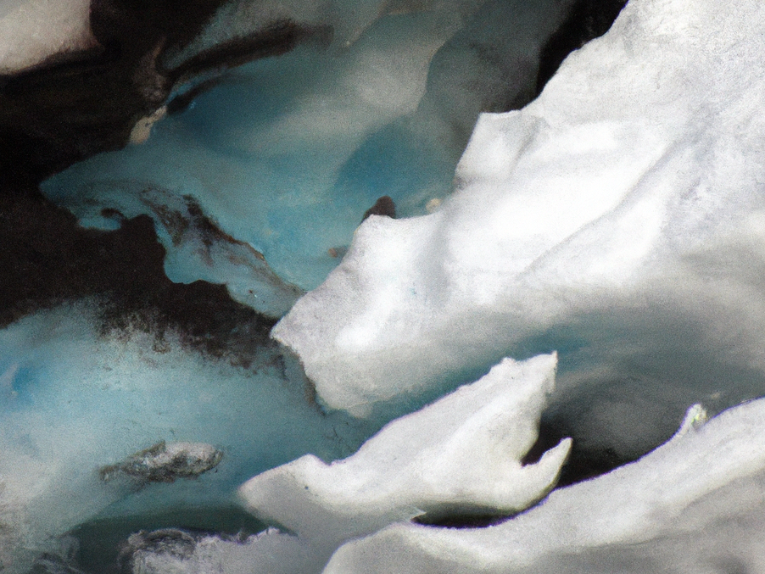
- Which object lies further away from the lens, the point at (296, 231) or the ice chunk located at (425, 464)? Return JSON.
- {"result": "point at (296, 231)"}
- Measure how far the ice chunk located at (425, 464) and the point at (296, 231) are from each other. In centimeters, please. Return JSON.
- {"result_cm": 163}
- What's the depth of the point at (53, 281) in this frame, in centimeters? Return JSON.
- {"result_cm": 494}
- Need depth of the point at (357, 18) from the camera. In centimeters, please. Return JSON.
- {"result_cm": 528}
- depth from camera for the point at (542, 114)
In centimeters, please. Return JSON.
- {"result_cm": 495}
